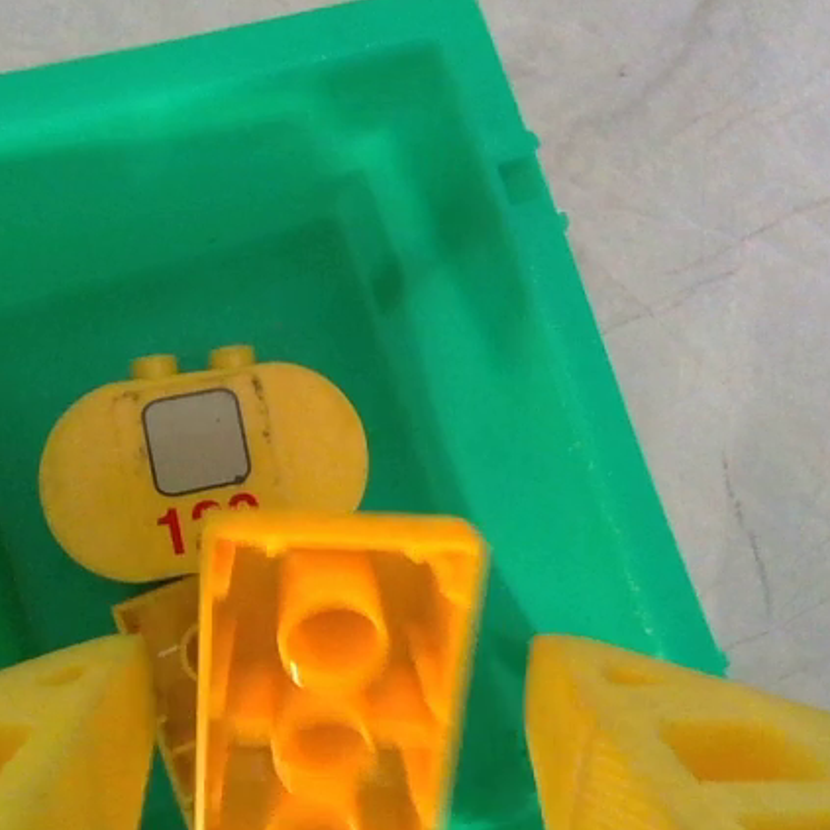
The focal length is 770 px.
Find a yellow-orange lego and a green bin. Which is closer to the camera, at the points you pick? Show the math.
Yellow-orange lego: at (336, 689), depth ≈ 9.3 cm
Green bin: at (542, 424), depth ≈ 12.7 cm
Depths: 9.3 < 12.7
Closer to the camera: yellow-orange lego
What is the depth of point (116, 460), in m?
0.146
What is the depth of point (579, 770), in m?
0.075
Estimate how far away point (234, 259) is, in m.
0.187
